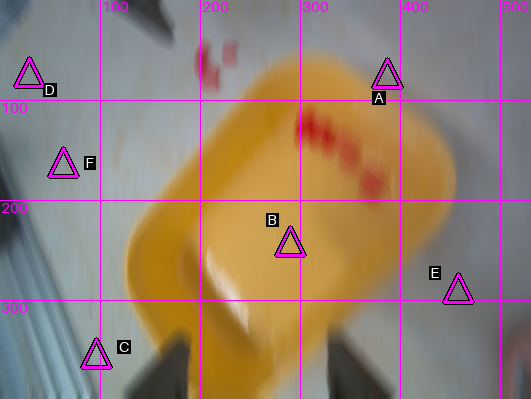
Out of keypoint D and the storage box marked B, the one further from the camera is keypoint D.
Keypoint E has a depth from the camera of 18.1 cm.
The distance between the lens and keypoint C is 25.7 cm.
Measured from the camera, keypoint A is 22.6 cm away.
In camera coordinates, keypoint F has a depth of 32.4 cm.
